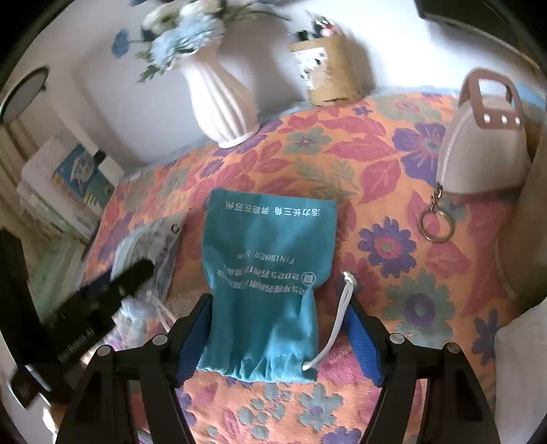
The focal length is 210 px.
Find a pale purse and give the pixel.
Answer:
(478, 143)

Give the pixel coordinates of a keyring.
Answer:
(435, 225)

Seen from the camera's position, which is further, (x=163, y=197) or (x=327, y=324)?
(x=163, y=197)

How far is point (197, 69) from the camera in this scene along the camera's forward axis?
20.0 centimetres

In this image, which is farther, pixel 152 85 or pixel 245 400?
pixel 152 85

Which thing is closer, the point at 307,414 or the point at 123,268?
the point at 307,414

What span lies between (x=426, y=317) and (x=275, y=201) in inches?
5.00

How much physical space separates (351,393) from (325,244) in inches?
3.77

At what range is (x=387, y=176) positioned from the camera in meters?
0.162

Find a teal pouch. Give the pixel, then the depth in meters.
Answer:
(269,273), 0.130 meters

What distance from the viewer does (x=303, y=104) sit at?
12.15 inches

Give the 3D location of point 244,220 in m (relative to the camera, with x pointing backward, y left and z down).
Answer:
(-0.146, 0.022, -0.015)

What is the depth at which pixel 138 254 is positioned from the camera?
0.531 ft

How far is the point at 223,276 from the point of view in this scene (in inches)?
5.02

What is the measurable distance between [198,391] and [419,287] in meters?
0.164

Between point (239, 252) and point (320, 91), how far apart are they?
282 millimetres

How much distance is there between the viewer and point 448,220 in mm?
117

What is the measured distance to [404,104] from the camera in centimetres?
21.6

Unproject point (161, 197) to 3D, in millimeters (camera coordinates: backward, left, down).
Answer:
(-297, 182, -71)

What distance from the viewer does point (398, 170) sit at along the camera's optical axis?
160 mm
